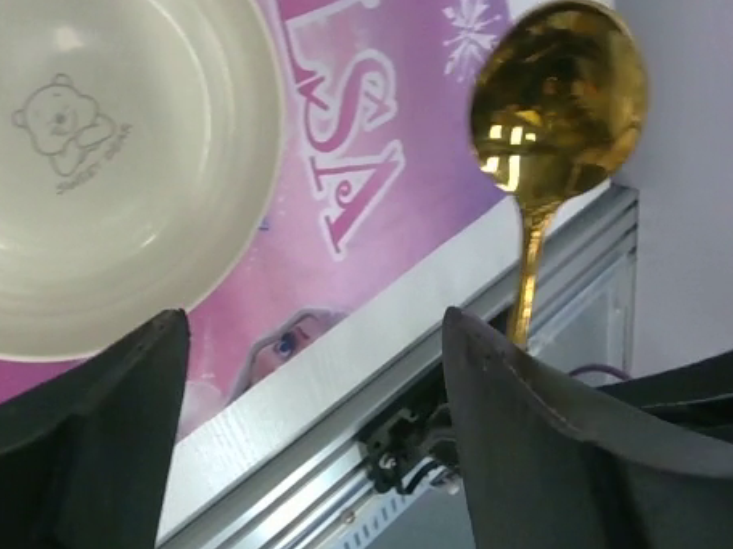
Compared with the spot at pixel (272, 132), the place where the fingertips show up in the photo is lower.
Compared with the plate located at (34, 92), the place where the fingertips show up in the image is lower.
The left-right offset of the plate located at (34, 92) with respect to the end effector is 12 centimetres to the left.
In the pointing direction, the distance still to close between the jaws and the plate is 13 centimetres.
